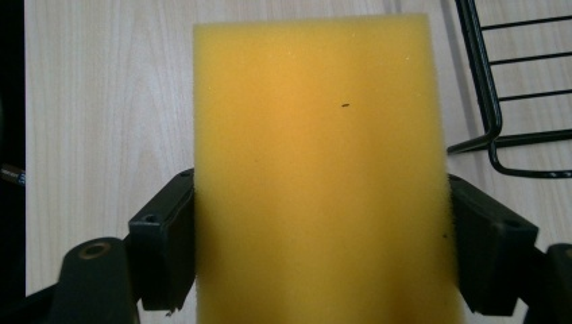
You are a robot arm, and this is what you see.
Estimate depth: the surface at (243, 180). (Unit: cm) 7.2 cm or so.
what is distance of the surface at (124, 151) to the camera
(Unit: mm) Approximately 167 mm.
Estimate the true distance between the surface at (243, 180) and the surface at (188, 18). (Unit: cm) About 14.8 cm.
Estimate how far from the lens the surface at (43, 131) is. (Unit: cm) The camera is 16.9 cm from the surface at (43, 131).
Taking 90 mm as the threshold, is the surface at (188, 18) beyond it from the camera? Yes.
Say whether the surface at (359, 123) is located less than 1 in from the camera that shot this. No.
